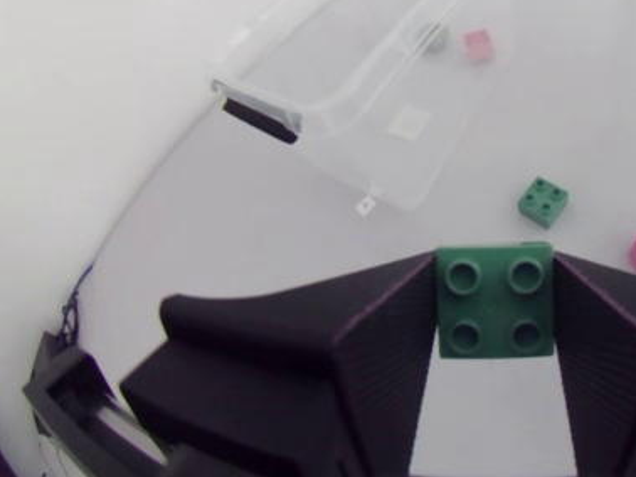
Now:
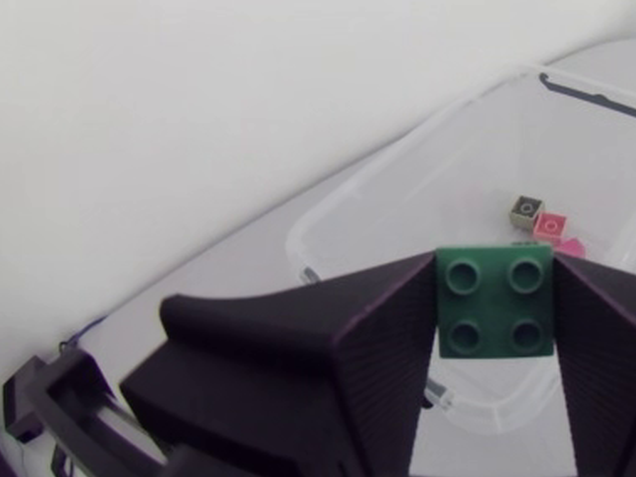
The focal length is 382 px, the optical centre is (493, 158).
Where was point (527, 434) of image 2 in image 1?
[433, 222]
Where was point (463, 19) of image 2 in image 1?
out of view
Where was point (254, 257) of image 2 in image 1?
[204, 147]
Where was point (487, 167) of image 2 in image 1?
[371, 1]
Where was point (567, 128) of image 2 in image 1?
out of view
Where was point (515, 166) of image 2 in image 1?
[402, 0]
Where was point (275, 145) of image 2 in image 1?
[207, 47]
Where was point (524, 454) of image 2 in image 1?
[432, 242]
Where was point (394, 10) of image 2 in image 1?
out of view
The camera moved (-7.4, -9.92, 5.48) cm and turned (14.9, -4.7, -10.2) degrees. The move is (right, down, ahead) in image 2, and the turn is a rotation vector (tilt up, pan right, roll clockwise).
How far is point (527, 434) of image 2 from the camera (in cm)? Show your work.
Same point in image 1: (433, 222)
Lens distortion: too large to triangulate
Depth ~ 26.3 cm
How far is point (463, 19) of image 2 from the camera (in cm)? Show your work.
Same point in image 1: out of view, so can't triangulate
Depth ~ 57.6 cm
